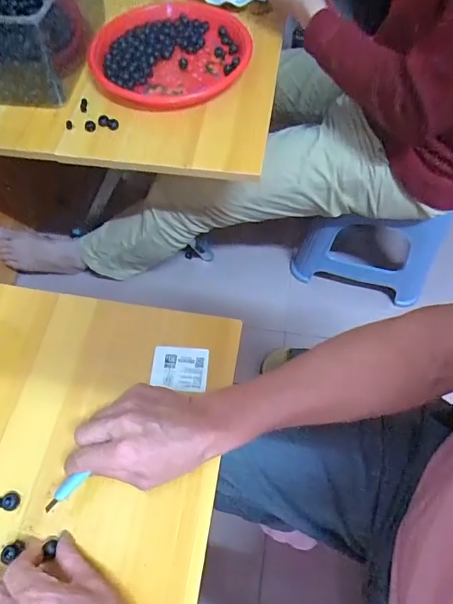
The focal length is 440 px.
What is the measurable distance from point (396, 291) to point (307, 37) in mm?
593

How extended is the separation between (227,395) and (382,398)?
14.2cm

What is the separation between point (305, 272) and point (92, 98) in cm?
61.2

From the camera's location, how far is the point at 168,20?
72.4 cm

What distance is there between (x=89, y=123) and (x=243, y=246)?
551 millimetres

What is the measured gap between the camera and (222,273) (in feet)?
3.74

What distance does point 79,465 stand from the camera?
37.8 cm

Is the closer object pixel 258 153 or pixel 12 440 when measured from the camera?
pixel 12 440

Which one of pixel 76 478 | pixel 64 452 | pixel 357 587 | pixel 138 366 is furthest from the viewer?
pixel 357 587

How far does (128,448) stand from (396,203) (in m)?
0.64

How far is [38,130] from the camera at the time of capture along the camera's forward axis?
0.65m

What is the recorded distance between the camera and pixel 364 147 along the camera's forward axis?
2.345ft

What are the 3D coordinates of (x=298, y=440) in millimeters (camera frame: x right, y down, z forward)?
(81, 157, 501)

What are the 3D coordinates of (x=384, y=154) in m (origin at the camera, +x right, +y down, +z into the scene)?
(0.248, -0.233, 0.708)

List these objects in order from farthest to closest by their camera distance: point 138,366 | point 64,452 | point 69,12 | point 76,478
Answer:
point 69,12
point 138,366
point 64,452
point 76,478

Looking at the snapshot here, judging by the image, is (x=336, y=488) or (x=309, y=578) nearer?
(x=336, y=488)

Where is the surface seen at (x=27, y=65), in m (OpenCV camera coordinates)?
(-0.273, -0.323, 0.600)

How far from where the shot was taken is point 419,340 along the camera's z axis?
0.38 m

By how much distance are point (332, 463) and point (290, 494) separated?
0.06 m

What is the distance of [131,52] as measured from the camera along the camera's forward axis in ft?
2.33

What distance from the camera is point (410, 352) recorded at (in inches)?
14.90

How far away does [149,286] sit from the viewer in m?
1.11

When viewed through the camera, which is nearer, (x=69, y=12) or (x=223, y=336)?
(x=223, y=336)
